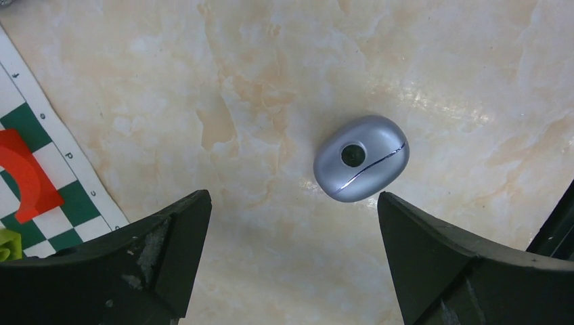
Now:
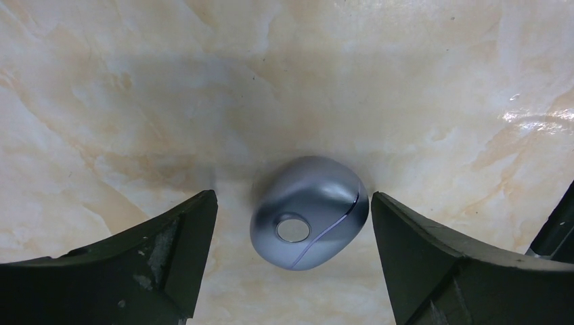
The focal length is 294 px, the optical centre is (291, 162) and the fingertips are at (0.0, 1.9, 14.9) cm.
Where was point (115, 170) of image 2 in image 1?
[234, 90]
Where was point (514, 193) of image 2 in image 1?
[514, 196]
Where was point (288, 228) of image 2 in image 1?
[350, 152]
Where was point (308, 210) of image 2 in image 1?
[367, 143]
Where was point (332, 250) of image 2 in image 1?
[373, 186]
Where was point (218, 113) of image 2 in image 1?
[325, 68]
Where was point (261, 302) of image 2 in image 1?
[284, 250]
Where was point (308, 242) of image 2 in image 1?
[360, 169]
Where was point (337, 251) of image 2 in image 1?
[376, 189]
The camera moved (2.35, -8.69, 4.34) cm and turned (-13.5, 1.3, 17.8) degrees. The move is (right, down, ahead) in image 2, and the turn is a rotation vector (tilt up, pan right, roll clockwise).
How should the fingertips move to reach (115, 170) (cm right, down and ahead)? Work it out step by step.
Same point in image 1: (234, 90)
Lens distortion: small
With the camera's turn undone = (234, 90) rotated by (13.5, -1.3, -17.8) degrees = (190, 36)
Parallax in y = 36 - 170 = -134 px
Pixels from centre = 36 - 162 = -126 px
Depth = (focal length × move down - pixels from centre × move ahead) / parallax = (294 × (-8.69) - (-126) × 4.34) / (-134) = (-2554.86 - (-546.84)) / (-134) = -2008.02 / (-134) = 15.0 cm
Right of the camera = (x - centre x) × depth / focal length = (115 - 291) × 15.0 / 294 = -9.0 cm
Down from the camera = (y - centre y) × depth / focal length = (170 - 162) × 15.0 / 294 = 0.4 cm
From the fingertips = (right, down, depth) - fingertips = (-9.0, 0.4, 15.0) - (0.0, 1.9, 14.9) = (-9.0, -1.5, 0.1) cm
Is that point where the fingertips would close? no
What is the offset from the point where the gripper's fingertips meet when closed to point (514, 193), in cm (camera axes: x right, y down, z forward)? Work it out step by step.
Same point in image 1: (514, 196)
Lens distortion: small
With the camera's turn undone = (514, 196) rotated by (13.5, -1.3, -17.8) degrees = (499, 58)
Parallax in y = 58 - 193 = -135 px
Pixels from centre = 58 - 162 = -104 px
Depth = (focal length × move down - pixels from centre × move ahead) / parallax = (294 × (-8.69) - (-104) × 4.34) / (-135) = (-2554.86 - (-451.36)) / (-135) = -2103.5 / (-135) = 15.6 cm
Right of the camera ≈ 12.0 cm
Down from the camera ≈ 1.7 cm
From the fingertips = (right, down, depth) - fingertips = (12.0, 1.7, 15.6) - (0.0, 1.9, 14.9) = (12.0, -0.2, 0.7) cm
Is that point where the fingertips would close? no
